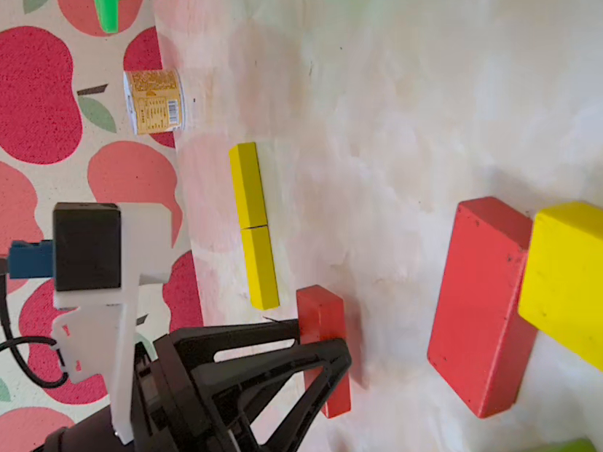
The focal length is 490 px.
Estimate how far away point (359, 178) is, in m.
0.23
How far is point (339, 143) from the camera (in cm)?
24.8
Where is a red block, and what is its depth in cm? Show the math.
Pixel: (483, 337)
Opposite edges: (469, 406), (509, 206)
Span in the image = √((509 - 469)² + (406 - 206)²) = 204 px
Actual span ≈ 6.4 cm
Distance = focal length × actual span / span in the image = 490 × 6.4 / 204 = 15.4 cm
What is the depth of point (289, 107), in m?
0.30
